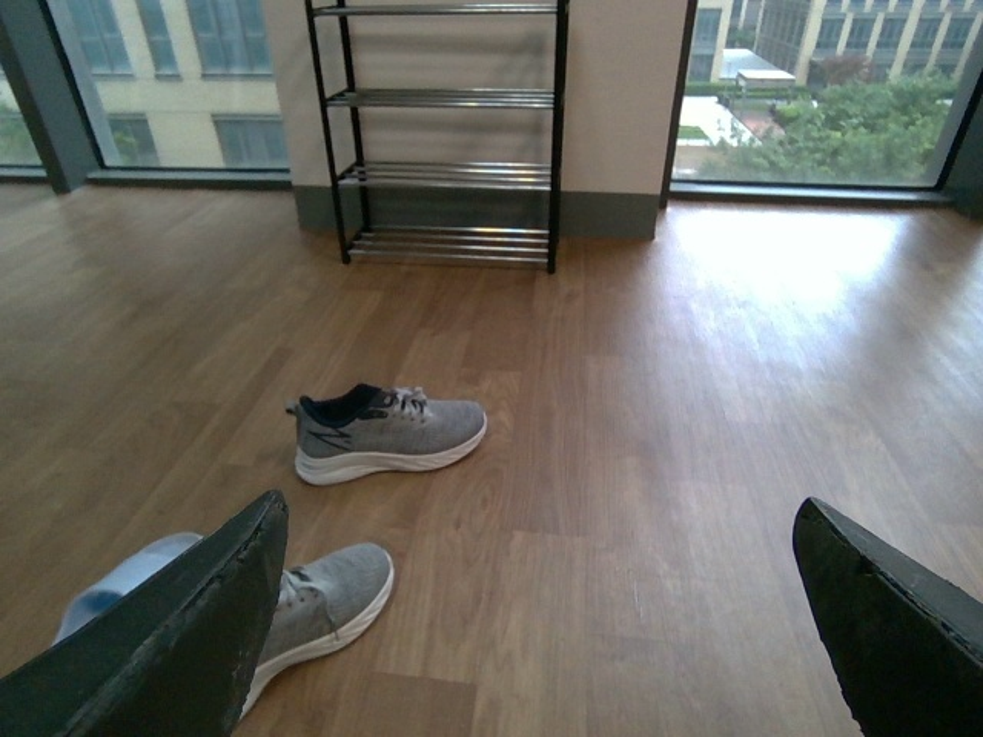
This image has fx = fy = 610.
the sneaker @ column 366, row 430 real width: 0.11 metres
max dimension of the sneaker @ column 366, row 430: 0.27 metres
farthest of the rack @ column 370, row 231 and the sneaker @ column 366, row 430: The rack
